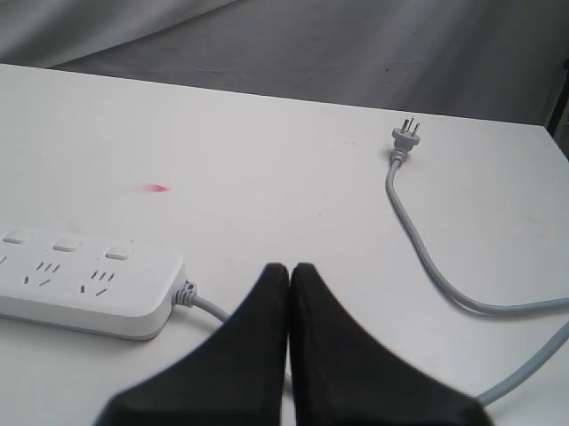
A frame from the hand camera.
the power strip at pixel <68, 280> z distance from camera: 11.9 inches
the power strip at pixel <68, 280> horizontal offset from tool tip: 5.8 inches left
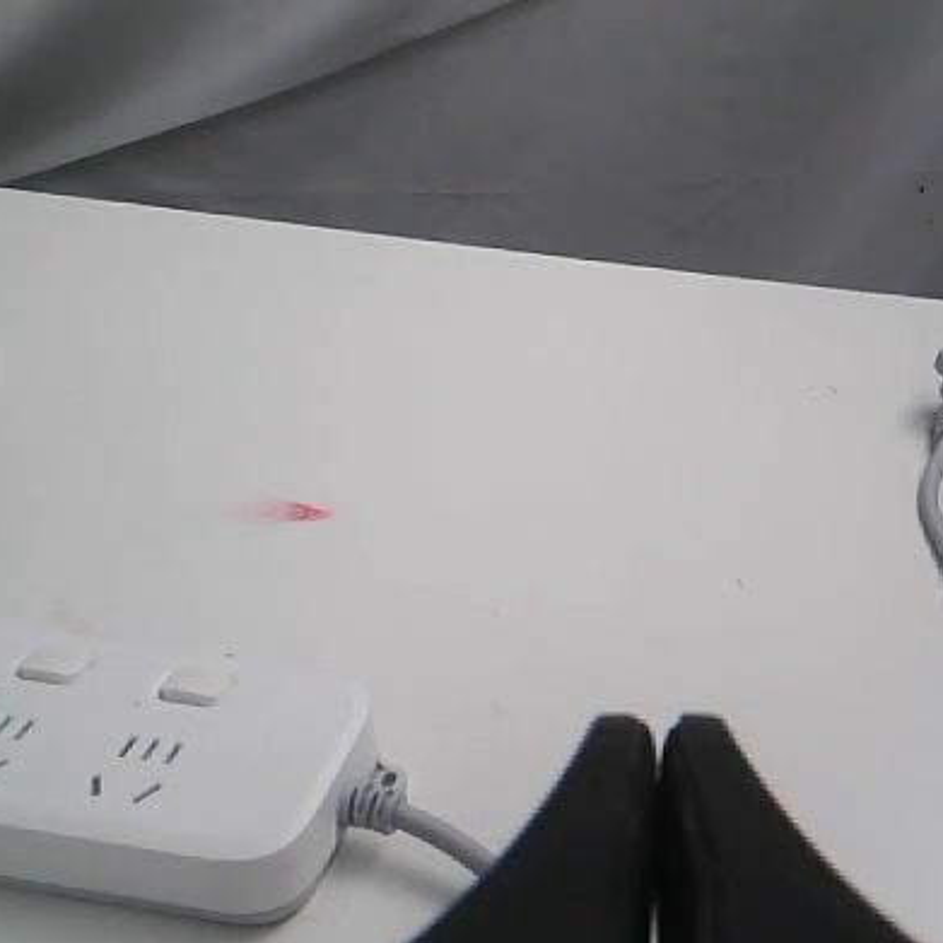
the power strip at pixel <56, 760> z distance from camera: 11.9 inches
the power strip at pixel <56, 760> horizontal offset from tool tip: 5.8 inches left
